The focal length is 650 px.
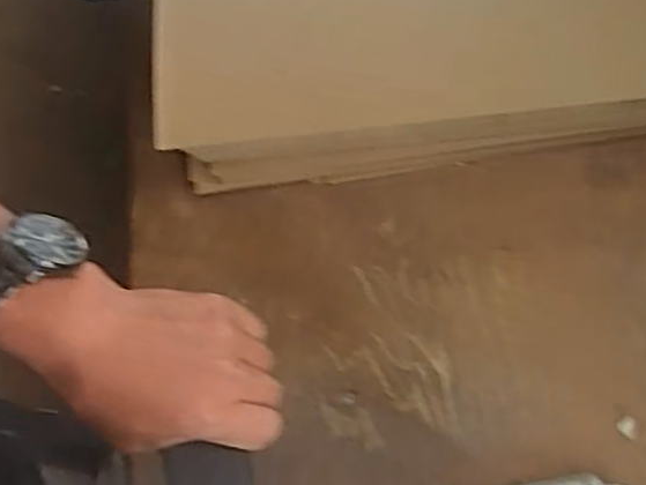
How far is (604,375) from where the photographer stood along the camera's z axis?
51.3 centimetres

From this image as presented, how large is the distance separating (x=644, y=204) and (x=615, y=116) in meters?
0.088

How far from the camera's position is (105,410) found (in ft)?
1.250

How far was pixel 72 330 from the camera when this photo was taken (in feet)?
1.226

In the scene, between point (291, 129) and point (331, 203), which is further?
point (331, 203)

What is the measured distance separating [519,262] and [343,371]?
17.5 cm

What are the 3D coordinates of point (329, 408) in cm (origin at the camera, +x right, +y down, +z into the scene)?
(0.8, 13.0, 53.6)

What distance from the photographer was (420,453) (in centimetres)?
51.6

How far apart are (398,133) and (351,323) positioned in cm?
16.3

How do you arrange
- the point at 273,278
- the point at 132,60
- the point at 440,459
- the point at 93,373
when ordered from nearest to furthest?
the point at 93,373 → the point at 440,459 → the point at 273,278 → the point at 132,60

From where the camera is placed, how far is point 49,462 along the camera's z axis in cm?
45.9

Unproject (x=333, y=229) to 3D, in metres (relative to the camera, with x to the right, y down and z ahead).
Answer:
(0.011, -0.012, 0.572)

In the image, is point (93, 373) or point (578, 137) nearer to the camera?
point (93, 373)

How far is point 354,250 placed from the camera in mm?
569

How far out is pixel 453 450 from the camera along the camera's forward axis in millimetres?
513

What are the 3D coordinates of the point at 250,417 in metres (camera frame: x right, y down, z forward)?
(-0.039, 0.099, 0.399)

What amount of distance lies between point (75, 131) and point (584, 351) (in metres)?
1.303

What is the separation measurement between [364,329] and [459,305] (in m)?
0.082

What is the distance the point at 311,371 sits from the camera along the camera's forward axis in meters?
0.546

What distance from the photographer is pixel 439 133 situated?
1.752 feet

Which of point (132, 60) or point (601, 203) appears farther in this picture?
point (132, 60)

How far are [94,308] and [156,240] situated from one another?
7.97 inches

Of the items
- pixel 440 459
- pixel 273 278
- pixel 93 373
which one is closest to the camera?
pixel 93 373
